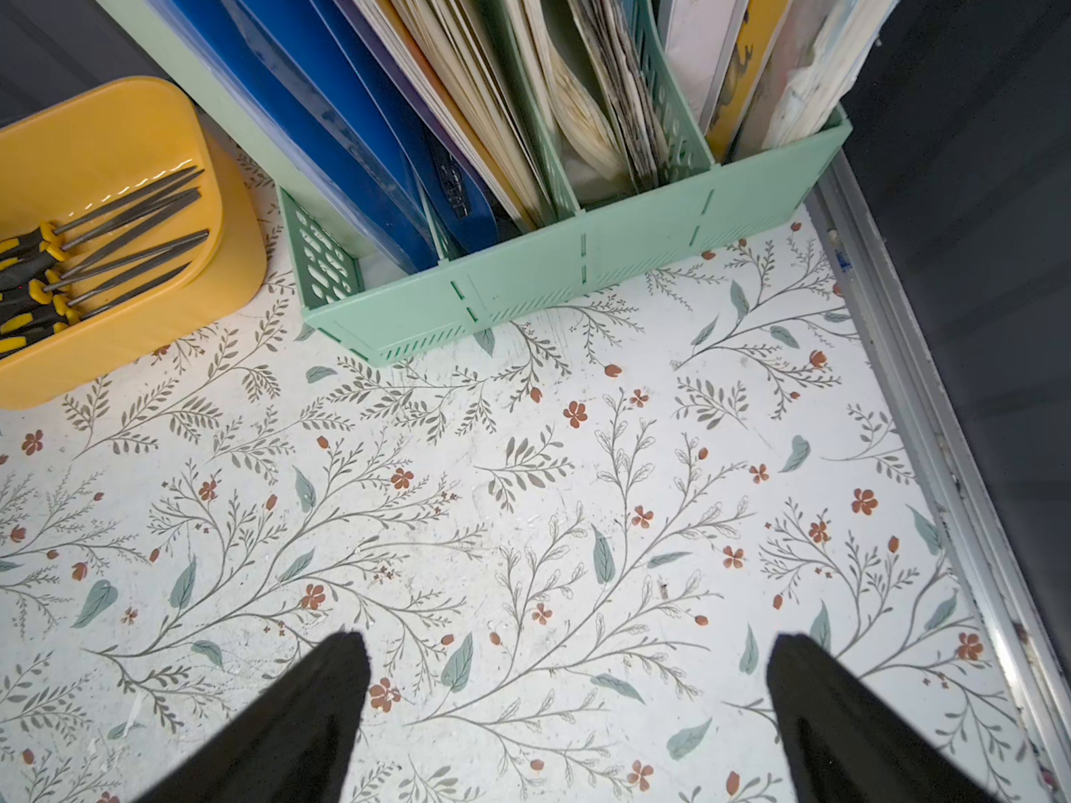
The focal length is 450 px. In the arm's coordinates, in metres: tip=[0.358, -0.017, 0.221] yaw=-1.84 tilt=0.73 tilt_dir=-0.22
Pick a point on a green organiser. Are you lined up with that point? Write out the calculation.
Green organiser: pixel (576, 275)
Going straight down, the gripper lands at: (587, 570)
Gap right in the image ≈ -0.007 m
Gap up in the image ≈ 0.184 m
Image right, in the arm's axes = (cos(yaw), sin(yaw)) = (cos(-1.84), sin(-1.84)) = (-0.266, -0.964)
Image up, in the arm's axes = (-sin(yaw), cos(yaw)) = (0.964, -0.266)
Move = gap right × image right + gap up × image up = -0.007 × (-0.266, -0.964) + 0.184 × (0.964, -0.266) = (0.179, -0.042) m
Target = tip + move = (0.358, -0.017) + (0.179, -0.042) = (0.537, -0.059) m
Distance to move = √(0.179² + (-0.042)²) = 0.184 m
Lined up (within 0.02 m)? 0.184 ≥ 0.02, so no
